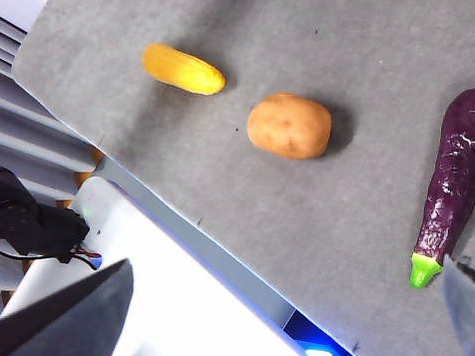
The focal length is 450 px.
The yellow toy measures 42 mm across.
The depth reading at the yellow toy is 528 mm.
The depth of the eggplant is 350 mm.
